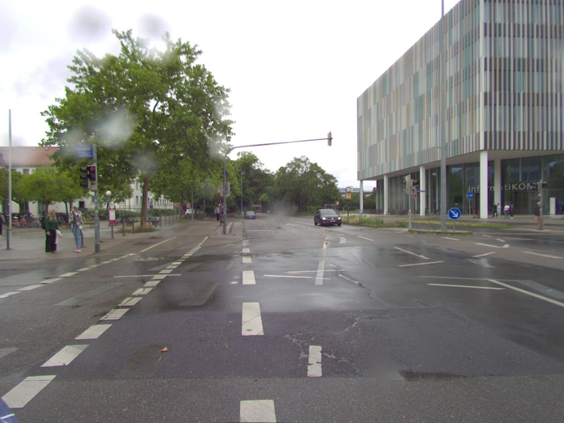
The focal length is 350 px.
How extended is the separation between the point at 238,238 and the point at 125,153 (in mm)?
7263

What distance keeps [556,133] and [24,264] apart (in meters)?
55.0

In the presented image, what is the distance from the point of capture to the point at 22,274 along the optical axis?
771 centimetres

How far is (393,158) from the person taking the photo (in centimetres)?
6783

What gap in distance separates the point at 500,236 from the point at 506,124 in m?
35.4

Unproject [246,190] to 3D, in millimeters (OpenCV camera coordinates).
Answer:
(-7340, -4114, 71509)

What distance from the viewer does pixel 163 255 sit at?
36.9ft

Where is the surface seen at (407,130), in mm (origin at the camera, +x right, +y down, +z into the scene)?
(21321, -13444, 61873)

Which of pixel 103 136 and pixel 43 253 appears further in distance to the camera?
pixel 103 136

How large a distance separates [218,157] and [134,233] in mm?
7432

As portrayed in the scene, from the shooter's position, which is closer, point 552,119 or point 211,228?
point 211,228

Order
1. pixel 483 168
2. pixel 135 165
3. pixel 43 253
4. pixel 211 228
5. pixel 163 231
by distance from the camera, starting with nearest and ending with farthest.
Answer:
pixel 43 253 < pixel 135 165 < pixel 163 231 < pixel 211 228 < pixel 483 168

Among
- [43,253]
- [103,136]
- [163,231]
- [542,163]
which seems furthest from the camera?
[542,163]

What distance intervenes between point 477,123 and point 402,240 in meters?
37.4

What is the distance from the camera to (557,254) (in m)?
9.59

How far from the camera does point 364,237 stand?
16.6 metres

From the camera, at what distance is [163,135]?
64.4 feet

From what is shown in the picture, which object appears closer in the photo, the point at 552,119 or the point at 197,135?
the point at 197,135

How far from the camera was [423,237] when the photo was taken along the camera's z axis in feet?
49.5

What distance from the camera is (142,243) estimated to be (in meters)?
15.3

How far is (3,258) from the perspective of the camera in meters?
11.3

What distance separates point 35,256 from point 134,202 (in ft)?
192

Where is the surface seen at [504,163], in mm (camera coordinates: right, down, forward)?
(32582, -6865, 54077)
